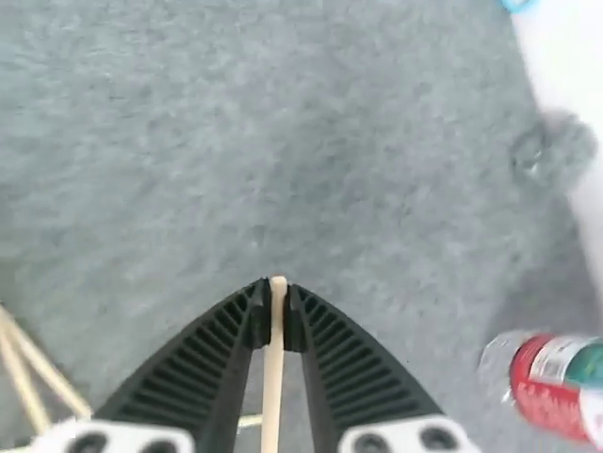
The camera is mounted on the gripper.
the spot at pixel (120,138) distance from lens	26.9 centimetres
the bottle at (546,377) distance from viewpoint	26.2 centimetres
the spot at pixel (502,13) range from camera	37.3 centimetres
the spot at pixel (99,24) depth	27.6 centimetres
